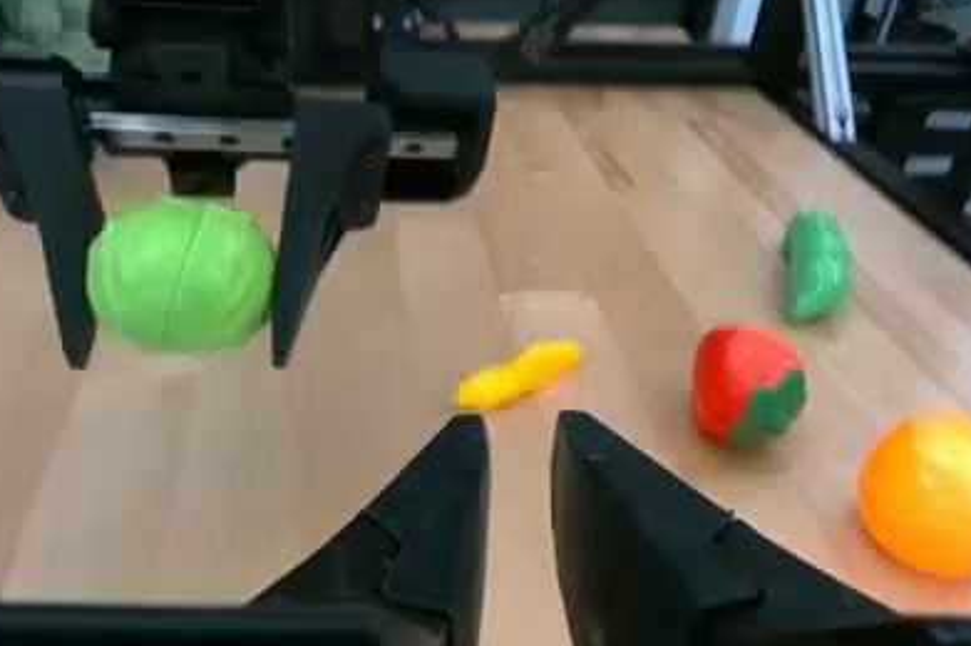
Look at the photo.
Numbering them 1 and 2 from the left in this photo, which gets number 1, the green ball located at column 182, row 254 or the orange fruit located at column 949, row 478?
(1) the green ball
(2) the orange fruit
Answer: (1) the green ball
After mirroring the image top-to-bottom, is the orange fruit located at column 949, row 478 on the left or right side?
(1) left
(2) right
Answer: (2) right
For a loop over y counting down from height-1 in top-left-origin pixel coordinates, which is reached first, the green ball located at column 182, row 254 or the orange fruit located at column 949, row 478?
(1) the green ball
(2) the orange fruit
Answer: (2) the orange fruit
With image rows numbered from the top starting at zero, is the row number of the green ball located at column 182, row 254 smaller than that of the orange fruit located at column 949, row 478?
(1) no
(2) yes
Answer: (2) yes
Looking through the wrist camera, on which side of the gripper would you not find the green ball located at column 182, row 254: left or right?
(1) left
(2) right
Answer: (2) right
